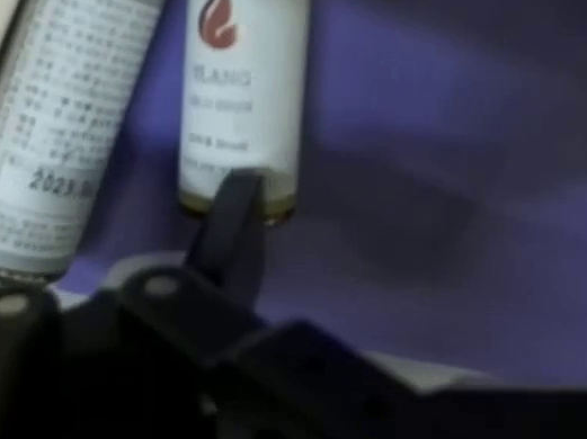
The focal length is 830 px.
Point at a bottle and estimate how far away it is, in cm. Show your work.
Location: (90, 11)
Edge pixels: (5, 52), (130, 95)
Span in pixels = sqrt((130 - 5)**2 + (95 - 52)**2) = 132 px
Real span ~ 2.3 cm
Depth = focal length * real span / span in pixels = 830 * 2.3 / 132 = 14.5 cm
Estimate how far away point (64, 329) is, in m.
0.108
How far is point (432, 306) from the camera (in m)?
0.207
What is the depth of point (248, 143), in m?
0.158
